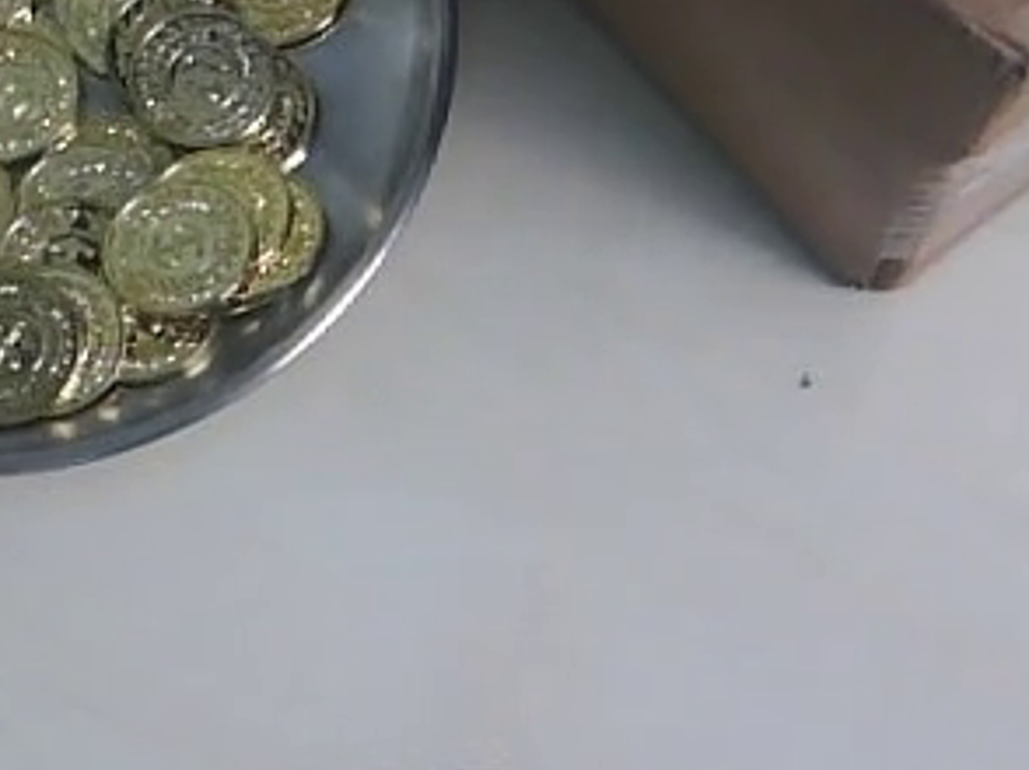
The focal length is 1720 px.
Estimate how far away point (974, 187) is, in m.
0.32
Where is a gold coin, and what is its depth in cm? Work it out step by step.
Location: (8, 89)
Opposite edges: (7, 33), (7, 159)
Size in pixels = 159 - 33 = 126 px
Actual size: about 3.1 cm
Depth = focal length * actual size / size in pixels = 1720 * 3.1 / 126 = 42.3 cm
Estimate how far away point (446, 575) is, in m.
0.36
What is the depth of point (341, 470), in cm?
36.9
